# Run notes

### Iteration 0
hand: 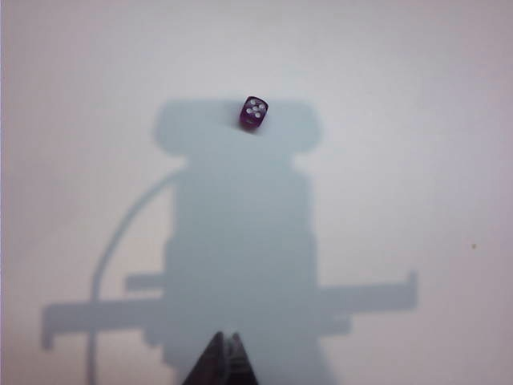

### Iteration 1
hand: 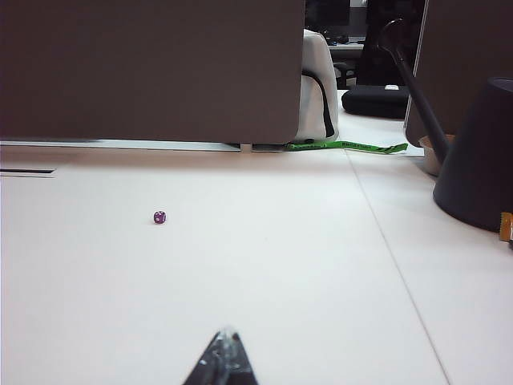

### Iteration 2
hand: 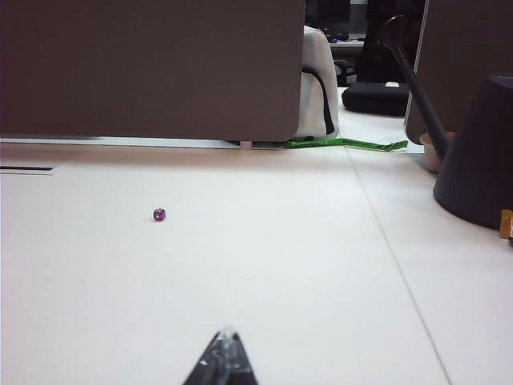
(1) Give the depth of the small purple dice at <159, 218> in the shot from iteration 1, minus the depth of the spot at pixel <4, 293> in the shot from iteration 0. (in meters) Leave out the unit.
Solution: 0.299
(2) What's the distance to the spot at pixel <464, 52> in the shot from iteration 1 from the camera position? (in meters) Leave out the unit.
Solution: 0.631
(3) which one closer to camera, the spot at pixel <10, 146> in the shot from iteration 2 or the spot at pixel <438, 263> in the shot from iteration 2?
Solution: spot at pixel <438, 263> in the shot from iteration 2
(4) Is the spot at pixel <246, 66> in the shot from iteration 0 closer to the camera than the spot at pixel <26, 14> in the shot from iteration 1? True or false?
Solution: true
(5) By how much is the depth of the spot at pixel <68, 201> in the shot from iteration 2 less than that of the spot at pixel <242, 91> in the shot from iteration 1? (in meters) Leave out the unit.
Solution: 0.151
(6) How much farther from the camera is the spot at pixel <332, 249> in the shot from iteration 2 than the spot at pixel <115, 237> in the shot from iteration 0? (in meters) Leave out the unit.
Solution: 0.236
